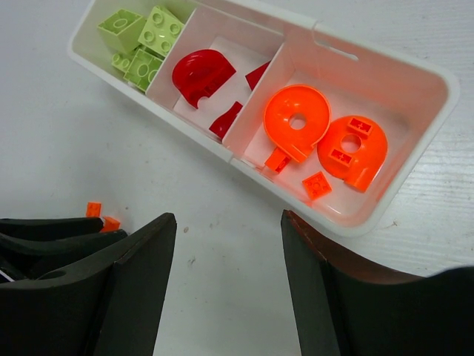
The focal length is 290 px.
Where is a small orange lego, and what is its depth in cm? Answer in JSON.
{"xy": [316, 185], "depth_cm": 21.2}
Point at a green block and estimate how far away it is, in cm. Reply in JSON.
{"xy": [121, 30], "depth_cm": 25.7}
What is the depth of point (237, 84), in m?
0.251
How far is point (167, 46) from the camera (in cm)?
24.6
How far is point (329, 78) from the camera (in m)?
0.214
